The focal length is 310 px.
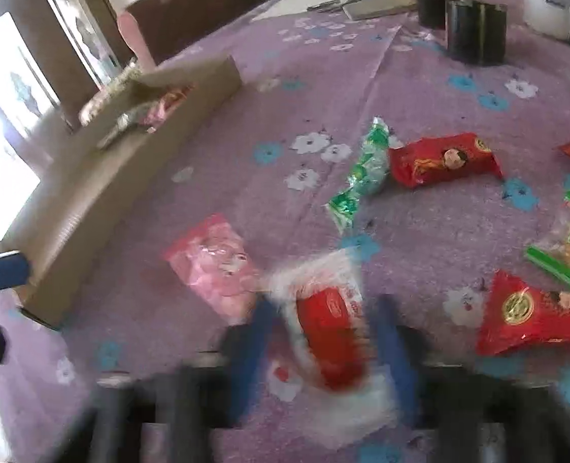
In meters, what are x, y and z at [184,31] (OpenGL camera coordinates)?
(-0.498, 0.916, -1.191)

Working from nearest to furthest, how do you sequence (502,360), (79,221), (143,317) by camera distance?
(502,360)
(143,317)
(79,221)

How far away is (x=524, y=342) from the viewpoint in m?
0.085

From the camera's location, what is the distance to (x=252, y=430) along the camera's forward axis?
113 millimetres

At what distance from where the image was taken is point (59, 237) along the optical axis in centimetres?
25.7

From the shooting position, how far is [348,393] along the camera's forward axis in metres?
0.111

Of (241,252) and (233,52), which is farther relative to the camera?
(233,52)

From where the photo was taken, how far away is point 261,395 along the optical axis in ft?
0.399

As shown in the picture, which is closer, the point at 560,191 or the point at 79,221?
the point at 560,191

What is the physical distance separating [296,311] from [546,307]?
99 mm

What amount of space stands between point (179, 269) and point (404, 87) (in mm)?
207

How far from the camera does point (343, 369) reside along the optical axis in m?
0.107

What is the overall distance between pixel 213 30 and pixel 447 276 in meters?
1.607

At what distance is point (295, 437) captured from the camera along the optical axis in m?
0.106

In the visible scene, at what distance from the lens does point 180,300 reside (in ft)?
0.545

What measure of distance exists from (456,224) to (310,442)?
119 millimetres

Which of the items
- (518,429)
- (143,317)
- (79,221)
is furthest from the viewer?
(79,221)

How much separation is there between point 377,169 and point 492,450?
0.141 meters

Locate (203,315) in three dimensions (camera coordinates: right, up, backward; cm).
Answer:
(-4.3, -4.4, -15.6)

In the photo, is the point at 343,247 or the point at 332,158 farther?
the point at 332,158

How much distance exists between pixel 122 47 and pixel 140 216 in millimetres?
3468

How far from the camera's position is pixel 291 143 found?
0.701ft

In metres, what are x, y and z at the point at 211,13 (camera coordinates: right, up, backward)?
(-0.395, 1.051, -1.235)
